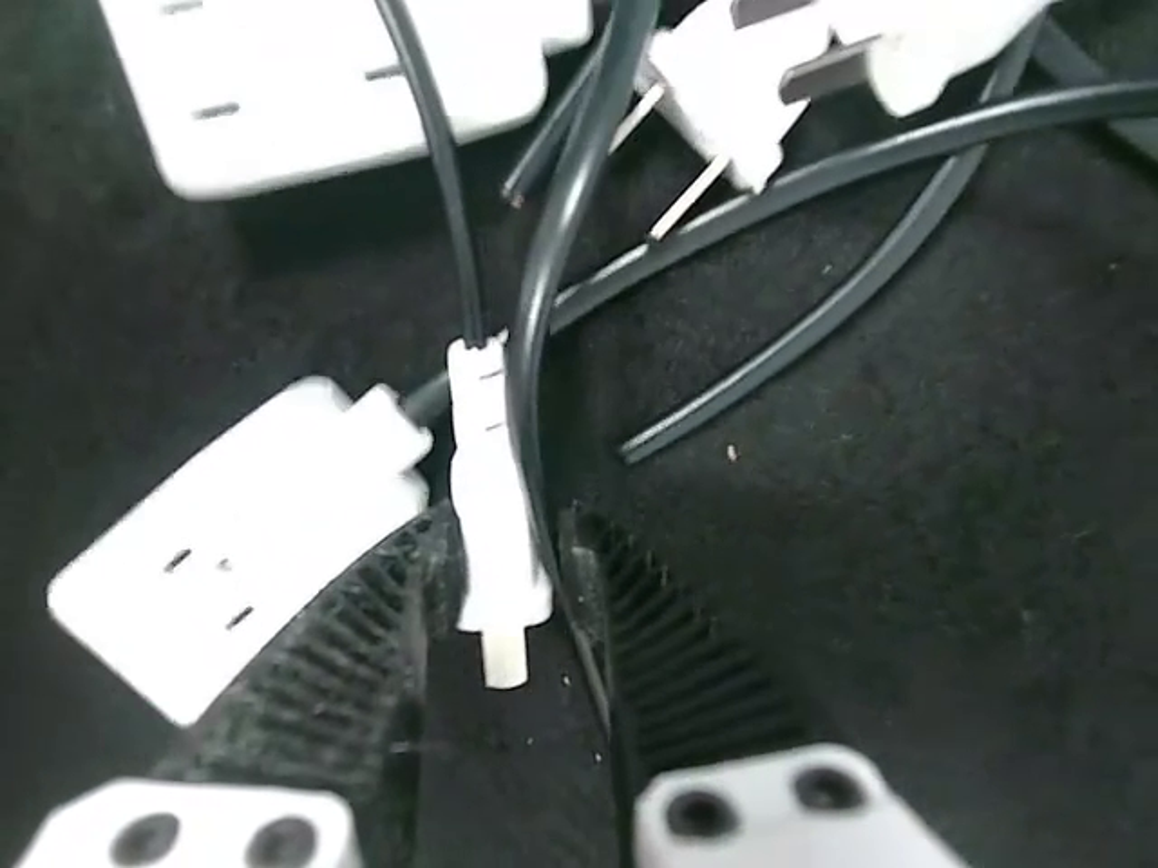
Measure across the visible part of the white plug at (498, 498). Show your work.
Real span ~ 5.2 cm
Endpoints: (490, 340), (509, 687)
Span in the image = sqrt((509 - 490)**2 + (687 - 340)**2) = 348 px
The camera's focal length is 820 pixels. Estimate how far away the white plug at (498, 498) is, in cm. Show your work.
Depth = focal length * real span / span in the image = 820 * 5.2 / 348 = 12.3 cm
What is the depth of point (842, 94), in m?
0.12
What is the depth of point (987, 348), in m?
0.12
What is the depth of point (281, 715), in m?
0.09
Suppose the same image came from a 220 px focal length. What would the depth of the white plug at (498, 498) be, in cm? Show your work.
Depth = focal length * real span / span in the image = 220 * 5.2 / 348 = 3.3 cm
